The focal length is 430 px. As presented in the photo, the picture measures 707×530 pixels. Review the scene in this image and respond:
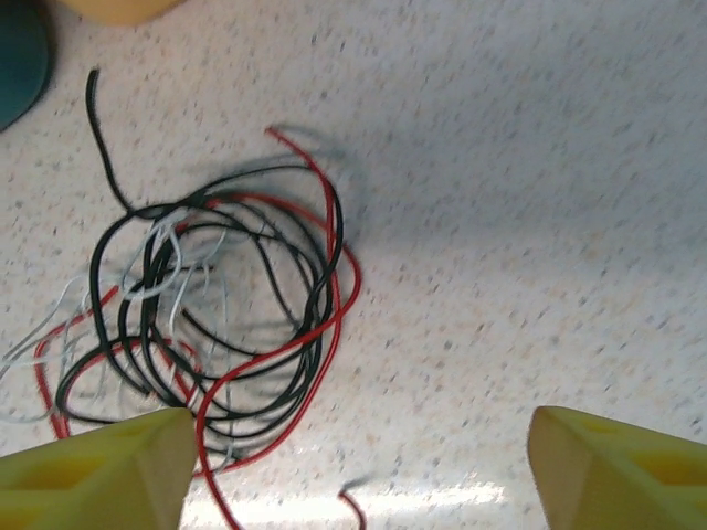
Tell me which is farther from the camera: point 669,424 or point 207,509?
point 207,509

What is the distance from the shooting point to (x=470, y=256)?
21.4 cm

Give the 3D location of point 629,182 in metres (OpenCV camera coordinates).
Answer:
(0.131, -0.042, 0.205)

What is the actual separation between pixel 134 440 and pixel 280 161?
17.7 centimetres

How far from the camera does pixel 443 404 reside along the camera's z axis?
0.696ft

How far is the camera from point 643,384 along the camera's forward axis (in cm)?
20.0

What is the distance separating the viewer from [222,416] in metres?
0.225

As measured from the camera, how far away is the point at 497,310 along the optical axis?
0.211 meters

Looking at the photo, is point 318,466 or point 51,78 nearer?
point 318,466

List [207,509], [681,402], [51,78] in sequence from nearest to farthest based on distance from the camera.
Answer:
[681,402], [207,509], [51,78]

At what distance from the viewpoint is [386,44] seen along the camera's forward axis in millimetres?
224

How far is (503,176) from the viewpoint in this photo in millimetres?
213

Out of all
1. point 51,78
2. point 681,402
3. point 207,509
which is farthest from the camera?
point 51,78

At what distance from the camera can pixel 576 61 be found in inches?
8.30

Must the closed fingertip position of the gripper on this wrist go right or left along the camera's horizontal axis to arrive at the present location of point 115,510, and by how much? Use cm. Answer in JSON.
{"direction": "left", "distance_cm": 3.6}

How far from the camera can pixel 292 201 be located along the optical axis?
22.8 centimetres

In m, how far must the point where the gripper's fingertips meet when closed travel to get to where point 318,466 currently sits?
0.144

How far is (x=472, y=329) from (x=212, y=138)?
17.0 cm

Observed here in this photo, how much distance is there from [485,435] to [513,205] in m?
0.113

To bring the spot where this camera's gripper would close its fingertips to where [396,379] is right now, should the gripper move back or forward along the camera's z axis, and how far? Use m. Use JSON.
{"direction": "forward", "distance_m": 0.123}

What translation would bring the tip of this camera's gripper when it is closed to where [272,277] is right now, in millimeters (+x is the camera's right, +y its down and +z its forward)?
(-42, -31, 119)

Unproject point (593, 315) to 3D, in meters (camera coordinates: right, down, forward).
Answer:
(0.114, 0.022, 0.204)

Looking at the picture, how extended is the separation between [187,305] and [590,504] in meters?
0.210

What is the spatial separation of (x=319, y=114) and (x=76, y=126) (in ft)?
0.471

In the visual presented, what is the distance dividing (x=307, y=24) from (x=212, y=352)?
183 millimetres

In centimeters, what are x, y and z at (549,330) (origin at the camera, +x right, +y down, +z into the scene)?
(9.3, 2.9, 20.7)
